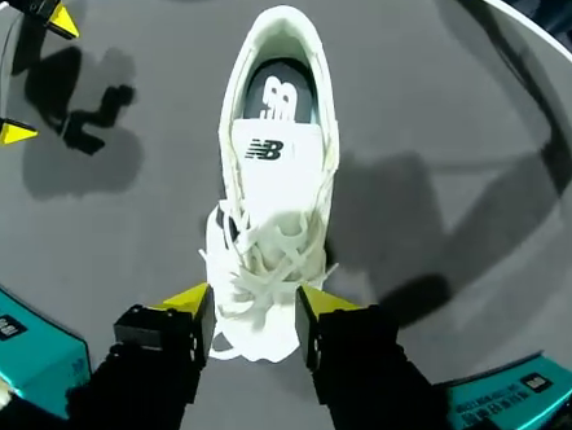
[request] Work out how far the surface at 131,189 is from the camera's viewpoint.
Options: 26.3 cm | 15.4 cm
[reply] 26.3 cm
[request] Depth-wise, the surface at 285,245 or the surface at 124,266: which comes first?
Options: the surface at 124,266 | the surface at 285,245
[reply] the surface at 285,245
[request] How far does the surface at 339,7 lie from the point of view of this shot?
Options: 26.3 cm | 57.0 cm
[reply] 26.3 cm
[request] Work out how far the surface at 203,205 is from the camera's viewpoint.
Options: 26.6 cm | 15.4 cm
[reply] 26.6 cm
